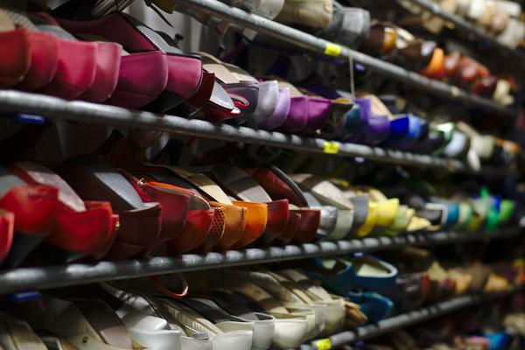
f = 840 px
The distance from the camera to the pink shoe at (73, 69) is 36.6 inches.
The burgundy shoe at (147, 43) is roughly 3.8 inches across.
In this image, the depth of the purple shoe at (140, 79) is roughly 39.2 inches.
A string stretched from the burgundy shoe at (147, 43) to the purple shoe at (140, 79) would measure 3.5 inches.
